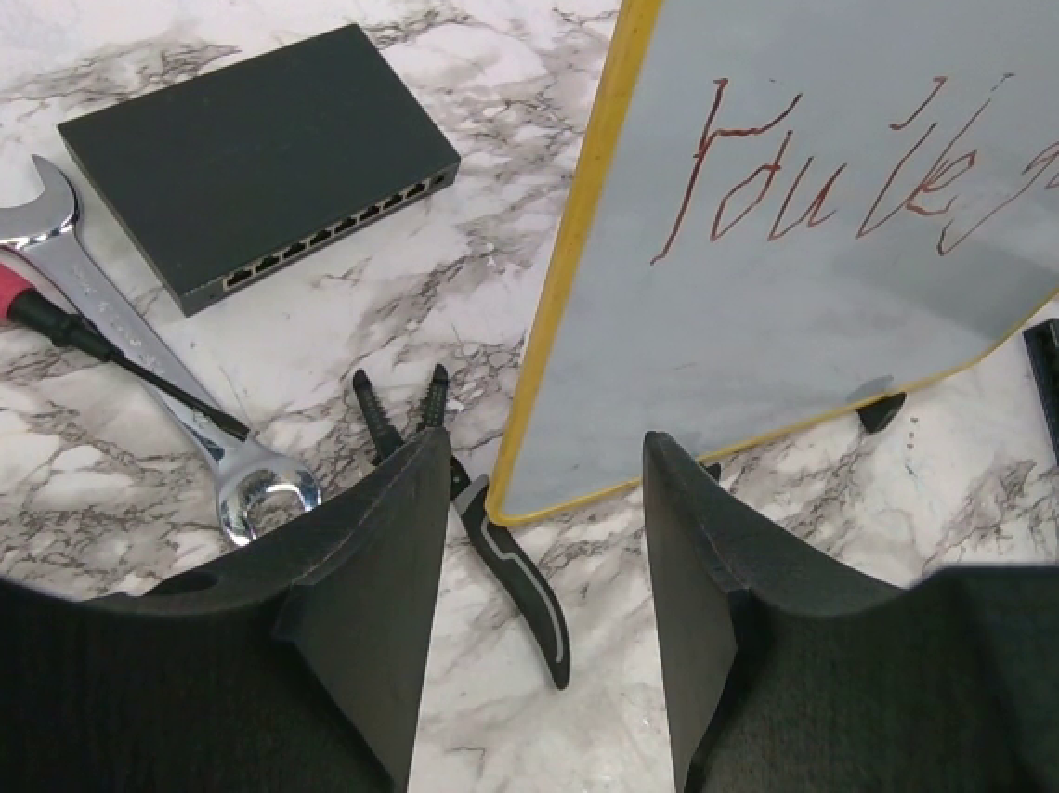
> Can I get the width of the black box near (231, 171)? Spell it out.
Ten centimetres.
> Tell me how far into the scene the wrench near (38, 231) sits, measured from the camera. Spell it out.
Thirty-two centimetres.
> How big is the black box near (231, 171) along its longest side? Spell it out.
Sixteen centimetres.
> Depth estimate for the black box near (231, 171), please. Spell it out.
Thirty-five centimetres.
